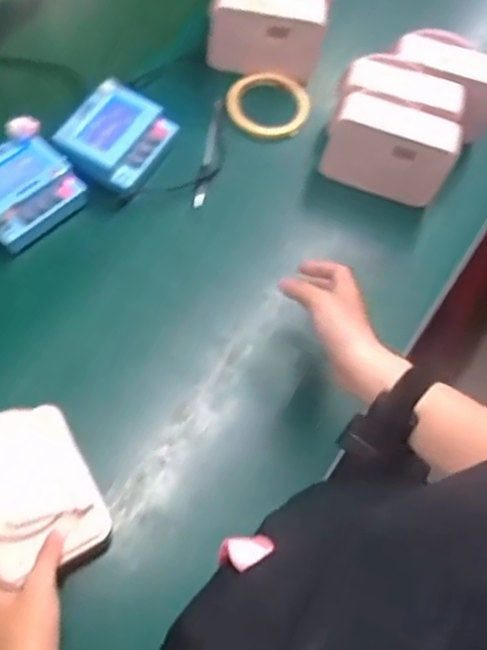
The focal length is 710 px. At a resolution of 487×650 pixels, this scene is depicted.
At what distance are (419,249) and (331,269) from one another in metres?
0.203

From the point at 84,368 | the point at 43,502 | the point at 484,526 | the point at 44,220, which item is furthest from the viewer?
the point at 84,368

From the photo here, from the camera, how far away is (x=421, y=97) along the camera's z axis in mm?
763

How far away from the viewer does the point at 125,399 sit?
0.795m

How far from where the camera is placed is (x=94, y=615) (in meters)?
0.597

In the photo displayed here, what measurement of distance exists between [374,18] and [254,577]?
120.4 centimetres

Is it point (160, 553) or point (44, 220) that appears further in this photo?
point (44, 220)

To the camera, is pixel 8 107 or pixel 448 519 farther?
pixel 8 107

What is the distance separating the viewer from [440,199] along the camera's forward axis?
0.807 m

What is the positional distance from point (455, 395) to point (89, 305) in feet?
1.379

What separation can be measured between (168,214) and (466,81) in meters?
0.353

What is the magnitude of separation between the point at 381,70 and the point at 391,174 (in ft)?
0.373

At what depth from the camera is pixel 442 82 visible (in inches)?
30.04

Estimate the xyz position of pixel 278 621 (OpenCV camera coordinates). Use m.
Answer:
(0.016, 0.144, 0.361)

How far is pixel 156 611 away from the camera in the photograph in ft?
1.999

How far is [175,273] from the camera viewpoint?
75.4 centimetres

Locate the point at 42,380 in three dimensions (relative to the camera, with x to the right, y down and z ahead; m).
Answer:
(-0.237, 0.065, 0.823)

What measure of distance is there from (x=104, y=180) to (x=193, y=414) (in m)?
0.268

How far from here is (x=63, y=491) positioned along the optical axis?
23.09 inches

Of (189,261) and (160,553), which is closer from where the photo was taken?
(160,553)

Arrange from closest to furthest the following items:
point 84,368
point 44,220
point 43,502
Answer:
point 43,502, point 44,220, point 84,368

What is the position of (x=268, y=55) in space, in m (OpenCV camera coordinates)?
(0.030, -0.325, 0.834)

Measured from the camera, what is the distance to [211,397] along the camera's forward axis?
0.693m
